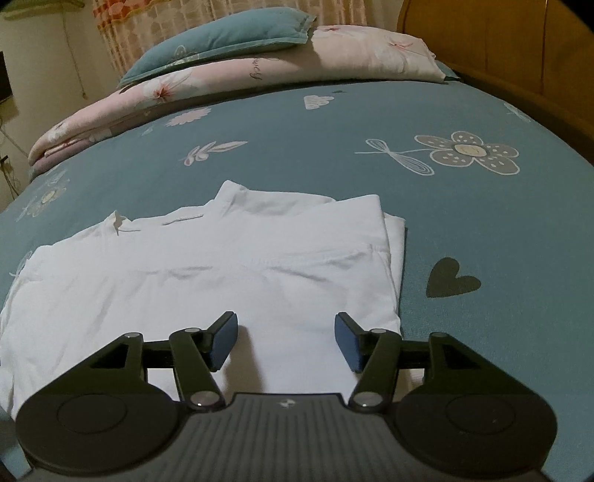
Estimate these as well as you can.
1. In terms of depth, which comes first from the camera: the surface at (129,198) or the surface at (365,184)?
surface at (365,184)
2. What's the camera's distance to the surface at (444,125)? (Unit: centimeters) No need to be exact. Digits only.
38
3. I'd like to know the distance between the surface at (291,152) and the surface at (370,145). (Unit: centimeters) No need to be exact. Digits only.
11
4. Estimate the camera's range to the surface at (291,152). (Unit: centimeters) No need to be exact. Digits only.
36
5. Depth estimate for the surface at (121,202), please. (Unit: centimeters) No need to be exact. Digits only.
36
